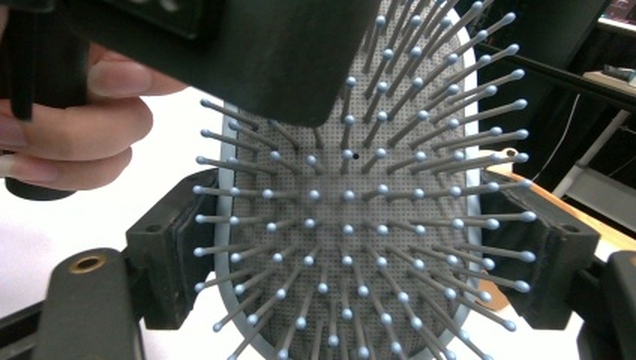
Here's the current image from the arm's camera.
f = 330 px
The spot at pixel (330,330) is less than 0.037 m from camera, true?
no
What's the range from the camera to the spot at pixel (387,162), in meters? Round it.
roughly 0.09 m
Work out how far the spot at pixel (53,89) is from the camera's viewpoint. Give it in meters. Round it.
roughly 0.11 m
how far away is the spot at pixel (330,330) from the spot at pixel (387,162)
Give it in meters. Round it.
roughly 0.04 m
If I'm looking through this camera, how far away is the spot at pixel (269,183), in meters? Round it.
roughly 0.08 m
